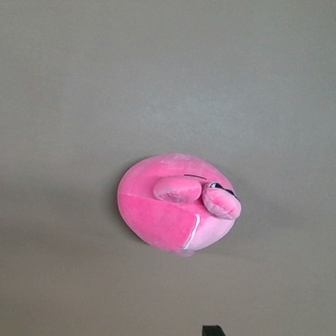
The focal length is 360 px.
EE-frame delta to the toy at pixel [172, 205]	8.6 cm to the right, 1.7 cm up, 34.0 cm forward
